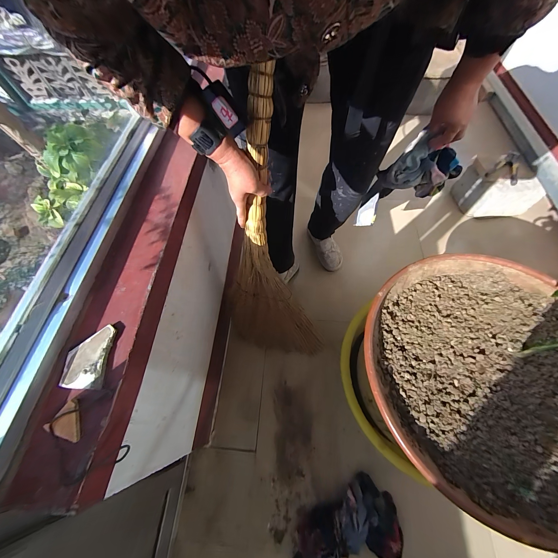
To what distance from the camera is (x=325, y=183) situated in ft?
2.231

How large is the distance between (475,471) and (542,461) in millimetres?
113

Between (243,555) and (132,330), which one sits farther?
(243,555)

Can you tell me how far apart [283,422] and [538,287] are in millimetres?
711

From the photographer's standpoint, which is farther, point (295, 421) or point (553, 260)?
point (553, 260)

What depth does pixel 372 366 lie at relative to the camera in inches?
17.08

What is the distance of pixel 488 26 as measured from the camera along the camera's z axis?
308mm

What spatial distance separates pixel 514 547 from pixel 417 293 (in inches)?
26.56

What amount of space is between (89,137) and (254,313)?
105.1 centimetres

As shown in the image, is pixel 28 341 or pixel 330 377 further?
pixel 330 377

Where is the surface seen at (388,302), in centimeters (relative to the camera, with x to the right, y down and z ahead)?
(23.5, 5.0, 51.4)

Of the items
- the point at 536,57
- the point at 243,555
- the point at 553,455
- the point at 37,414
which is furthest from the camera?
the point at 536,57

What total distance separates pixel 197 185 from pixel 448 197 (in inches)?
43.91

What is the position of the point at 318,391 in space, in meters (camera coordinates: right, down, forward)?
(0.122, 0.349, 0.742)

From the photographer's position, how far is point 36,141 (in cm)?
160.6

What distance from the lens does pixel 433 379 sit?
445mm

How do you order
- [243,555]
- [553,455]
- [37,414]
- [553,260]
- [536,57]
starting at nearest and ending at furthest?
1. [37,414]
2. [553,455]
3. [243,555]
4. [553,260]
5. [536,57]

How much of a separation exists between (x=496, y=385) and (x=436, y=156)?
47.7cm

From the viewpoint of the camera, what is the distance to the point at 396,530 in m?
0.582

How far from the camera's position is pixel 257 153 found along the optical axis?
41.3 centimetres

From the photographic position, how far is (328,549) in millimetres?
557

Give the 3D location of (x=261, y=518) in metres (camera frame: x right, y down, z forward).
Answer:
(-0.047, 0.626, 0.628)

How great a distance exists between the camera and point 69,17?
0.215 metres
